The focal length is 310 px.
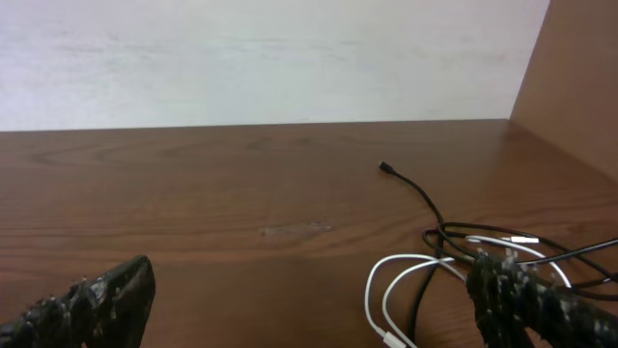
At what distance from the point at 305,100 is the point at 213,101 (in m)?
0.170

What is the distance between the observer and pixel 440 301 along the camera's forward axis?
286mm

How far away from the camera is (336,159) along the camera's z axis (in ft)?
1.654

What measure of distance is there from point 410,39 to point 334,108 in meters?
0.186

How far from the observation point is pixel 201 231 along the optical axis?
35.3 cm

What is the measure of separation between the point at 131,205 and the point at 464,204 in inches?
16.86

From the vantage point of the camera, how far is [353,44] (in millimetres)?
559

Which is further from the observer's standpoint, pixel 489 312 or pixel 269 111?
pixel 269 111

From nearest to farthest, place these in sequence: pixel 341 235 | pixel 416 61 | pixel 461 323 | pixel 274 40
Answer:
1. pixel 461 323
2. pixel 341 235
3. pixel 274 40
4. pixel 416 61

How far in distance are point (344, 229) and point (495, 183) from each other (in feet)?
0.854

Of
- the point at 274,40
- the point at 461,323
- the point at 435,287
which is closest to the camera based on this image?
the point at 461,323

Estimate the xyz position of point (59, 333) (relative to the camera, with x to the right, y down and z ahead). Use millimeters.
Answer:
(-49, 32, 62)

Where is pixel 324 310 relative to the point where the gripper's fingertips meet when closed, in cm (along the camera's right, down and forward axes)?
(1.7, 8.6, 18.0)

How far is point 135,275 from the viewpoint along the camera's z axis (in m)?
0.086

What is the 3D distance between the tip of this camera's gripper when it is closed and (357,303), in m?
0.210

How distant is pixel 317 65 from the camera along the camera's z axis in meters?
0.569

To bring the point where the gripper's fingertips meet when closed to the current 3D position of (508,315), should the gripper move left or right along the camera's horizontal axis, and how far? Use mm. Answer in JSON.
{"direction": "right", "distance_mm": 47}

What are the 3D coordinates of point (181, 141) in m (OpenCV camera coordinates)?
(-0.215, -0.053, 0.538)

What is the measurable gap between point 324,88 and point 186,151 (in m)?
0.274

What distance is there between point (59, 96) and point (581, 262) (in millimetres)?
782

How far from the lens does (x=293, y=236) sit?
0.353 m

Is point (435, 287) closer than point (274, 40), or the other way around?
point (435, 287)

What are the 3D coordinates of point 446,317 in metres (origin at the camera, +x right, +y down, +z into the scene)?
(0.123, 0.126, 0.272)

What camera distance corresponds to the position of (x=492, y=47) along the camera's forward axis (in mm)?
598

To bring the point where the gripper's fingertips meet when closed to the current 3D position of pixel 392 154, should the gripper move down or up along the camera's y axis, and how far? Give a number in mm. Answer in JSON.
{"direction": "up", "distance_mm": 66}

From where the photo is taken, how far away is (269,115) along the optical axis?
1.985 ft
